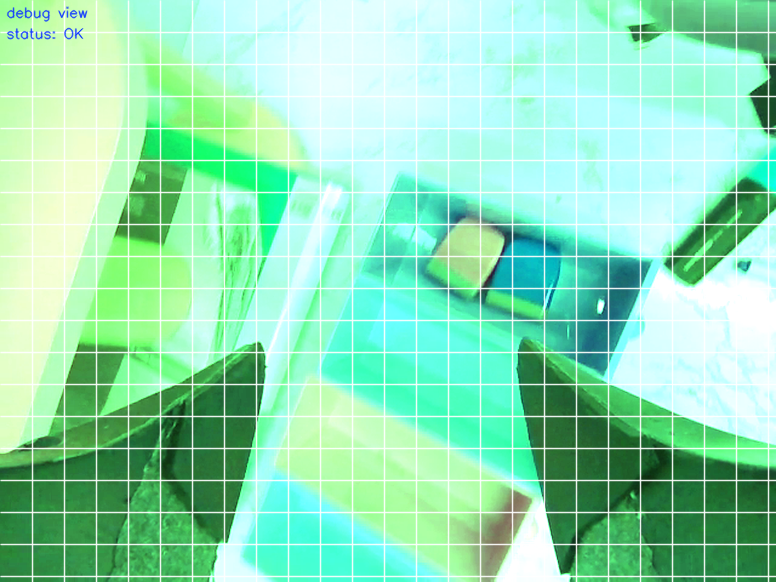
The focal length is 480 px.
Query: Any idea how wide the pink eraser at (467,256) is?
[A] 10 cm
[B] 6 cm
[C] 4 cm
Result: C
